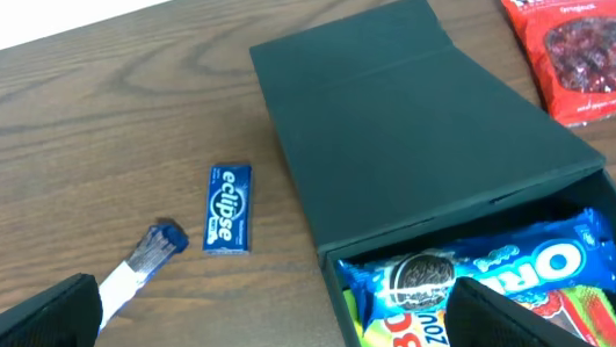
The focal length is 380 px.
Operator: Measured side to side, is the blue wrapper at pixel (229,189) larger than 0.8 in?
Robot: Yes
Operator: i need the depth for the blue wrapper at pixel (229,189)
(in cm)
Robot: The camera is 33.4 cm from the blue wrapper at pixel (229,189).
